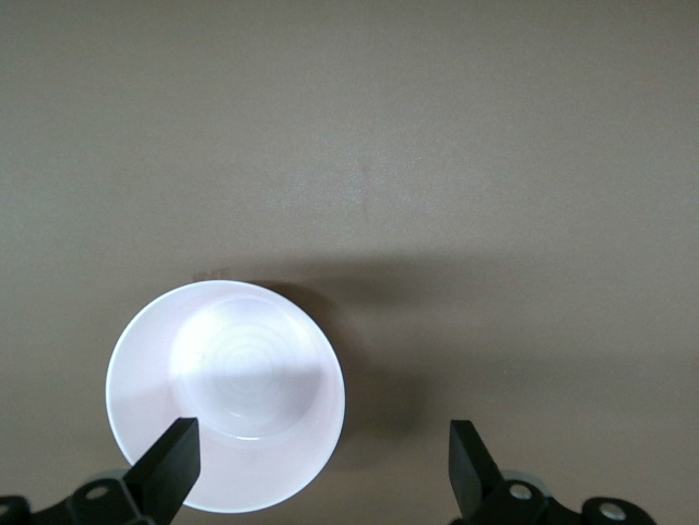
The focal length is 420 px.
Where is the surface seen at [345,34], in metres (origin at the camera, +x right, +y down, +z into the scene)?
(-0.004, -0.131, 0.236)

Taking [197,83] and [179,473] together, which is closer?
[179,473]

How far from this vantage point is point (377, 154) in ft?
0.793

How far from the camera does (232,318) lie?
25.0 centimetres

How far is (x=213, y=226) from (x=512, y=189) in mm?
174

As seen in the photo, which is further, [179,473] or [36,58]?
[36,58]

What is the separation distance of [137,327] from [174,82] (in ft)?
0.456

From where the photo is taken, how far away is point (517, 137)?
23.9 cm

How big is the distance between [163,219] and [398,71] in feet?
0.524

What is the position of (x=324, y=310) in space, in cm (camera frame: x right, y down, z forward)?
(-1.6, 2.5, 25.0)

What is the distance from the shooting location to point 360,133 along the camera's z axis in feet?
0.791

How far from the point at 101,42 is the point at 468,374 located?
286 millimetres

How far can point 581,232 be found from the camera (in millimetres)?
243

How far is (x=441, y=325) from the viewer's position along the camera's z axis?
0.249 m

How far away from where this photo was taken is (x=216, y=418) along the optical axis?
10.07 inches

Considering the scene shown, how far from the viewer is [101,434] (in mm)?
260

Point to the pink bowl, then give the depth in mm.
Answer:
[224, 395], 255 mm

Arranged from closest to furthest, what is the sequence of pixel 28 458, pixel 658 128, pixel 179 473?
pixel 179 473 < pixel 658 128 < pixel 28 458
